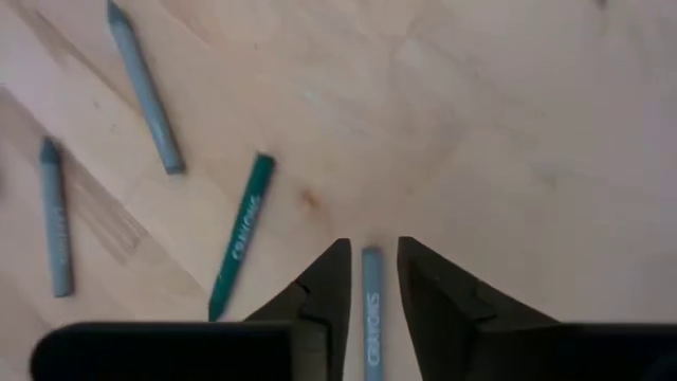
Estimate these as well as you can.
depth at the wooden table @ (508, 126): 0.13 m
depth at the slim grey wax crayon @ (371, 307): 0.15 m
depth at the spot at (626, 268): 0.13 m
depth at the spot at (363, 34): 0.14 m
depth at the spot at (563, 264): 0.13 m
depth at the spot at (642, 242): 0.12 m
